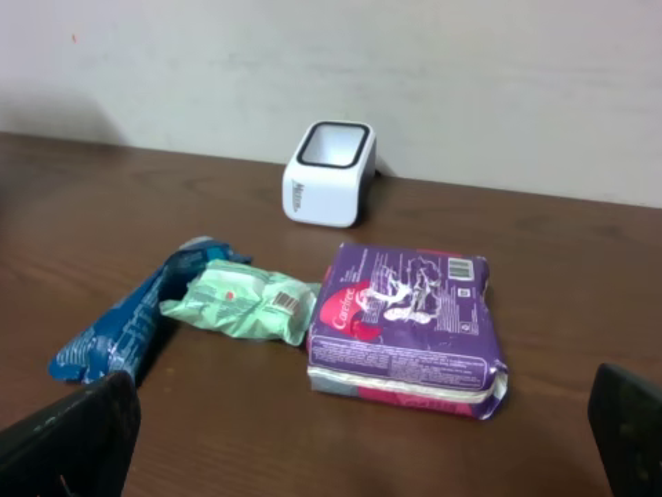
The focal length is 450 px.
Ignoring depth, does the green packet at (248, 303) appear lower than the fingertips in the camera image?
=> No.
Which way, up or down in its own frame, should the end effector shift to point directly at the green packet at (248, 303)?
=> For pointing at the green packet at (248, 303), the required vertical shift in gripper coordinates is down.
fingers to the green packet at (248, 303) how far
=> I estimate 257 mm.
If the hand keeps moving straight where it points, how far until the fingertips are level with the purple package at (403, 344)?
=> 150 mm or so.
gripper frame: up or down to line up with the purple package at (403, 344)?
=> It's down in the gripper's frame.
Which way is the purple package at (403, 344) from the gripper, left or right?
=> Pretty sure it's right.
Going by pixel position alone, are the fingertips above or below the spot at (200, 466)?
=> In the picture, the fingertips are above the spot at (200, 466).
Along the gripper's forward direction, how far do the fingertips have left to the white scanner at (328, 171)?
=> Around 395 mm to go.
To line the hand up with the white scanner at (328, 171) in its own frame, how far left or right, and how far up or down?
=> It's 33 mm left and 55 mm down in the gripper's frame.
